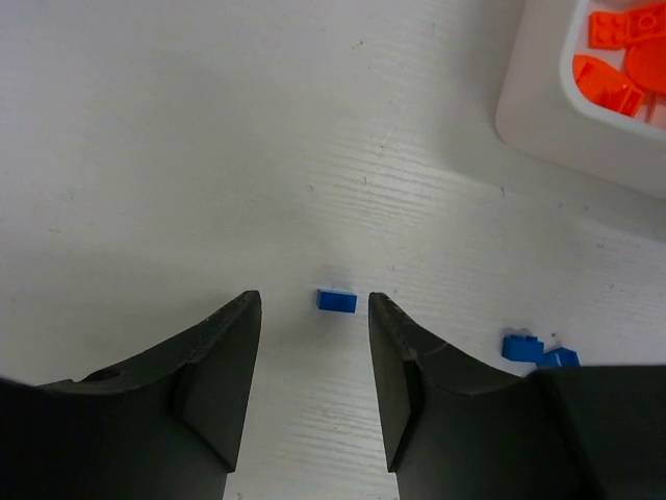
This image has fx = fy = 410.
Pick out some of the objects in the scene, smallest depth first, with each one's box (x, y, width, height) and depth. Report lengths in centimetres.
1. white plastic bin: [496, 0, 170, 197], 14.4 cm
2. blue plastic block: [316, 290, 41, 24], 17.3 cm
3. orange plastic brick: [573, 54, 71, 63], 17.8 cm
4. blue plastic block: [502, 334, 42, 30], 18.5 cm
5. orange plastic brick: [589, 11, 40, 39], 18.7 cm

